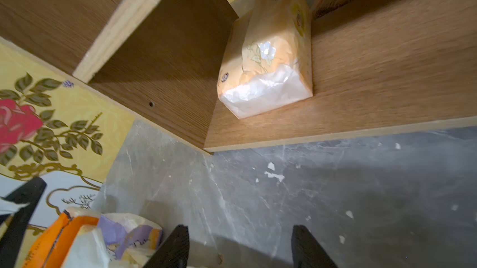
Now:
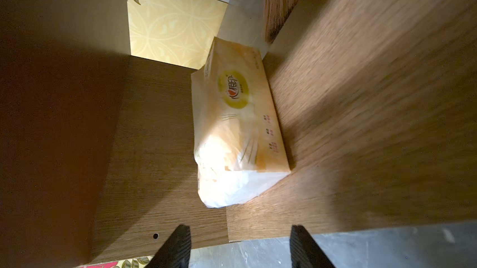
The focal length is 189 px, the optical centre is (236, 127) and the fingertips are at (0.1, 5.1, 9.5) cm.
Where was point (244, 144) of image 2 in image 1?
[298, 57]
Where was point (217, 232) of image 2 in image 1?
[197, 137]
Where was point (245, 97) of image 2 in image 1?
[302, 31]
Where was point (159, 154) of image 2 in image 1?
[176, 43]
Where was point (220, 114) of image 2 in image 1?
[289, 27]
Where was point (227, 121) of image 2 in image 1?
[293, 34]
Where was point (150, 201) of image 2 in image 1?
[156, 74]
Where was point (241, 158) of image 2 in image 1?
[295, 62]
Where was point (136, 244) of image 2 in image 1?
[134, 99]
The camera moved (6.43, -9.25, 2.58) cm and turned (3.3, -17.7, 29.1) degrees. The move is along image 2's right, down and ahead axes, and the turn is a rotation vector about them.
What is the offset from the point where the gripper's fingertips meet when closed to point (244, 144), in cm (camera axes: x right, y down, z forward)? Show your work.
Same point in image 1: (298, 57)
Lens distortion: small
With the camera's turn undone = (298, 57) rotated by (-3.3, 17.7, -29.1) degrees = (320, 22)
Shift in y = 22 − 144 = -122 px
Pixels from centre = 22 − 127 = -105 px
Depth = (focal length × move down − pixels from centre × move ahead) ÷ shift = (189 × (-9.25) − (-105) × 2.58) ÷ (-122) = (-1748.25 − (-270.9)) ÷ (-122) = -1477.35 ÷ (-122) = 12.1 cm
Right of the camera = (x − centre x) × depth ÷ focal length = (244 − 236) × 12.1 ÷ 189 = 0.5 cm
Down from the camera = (y − centre y) × depth ÷ focal length = (144 − 127) × 12.1 ÷ 189 = 1.1 cm
From the fingertips = (right, down, depth) − fingertips = (0.5, 1.1, 12.1) − (0.1, 5.1, 9.5) = (0.4, -4.0, 2.6) cm
Between the fingers? no
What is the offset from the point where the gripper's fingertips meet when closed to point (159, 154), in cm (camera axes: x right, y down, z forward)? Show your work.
Same point in image 1: (176, 43)
Lens distortion: small, but non-square pixels can throw off triangulation
Depth ≈ 25.4 cm
Right of the camera = (x − centre x) × depth ÷ focal length = (159 − 236) × 25.4 ÷ 189 = -10.3 cm
Down from the camera = (y − centre y) × depth ÷ focal length = (154 − 127) × 25.4 ÷ 189 = 3.6 cm
From the fingertips = (right, down, depth) − fingertips = (-10.3, 3.6, 25.4) − (0.1, 5.1, 9.5) = (-10.4, -1.5, 15.9) cm
Between the fingers? no
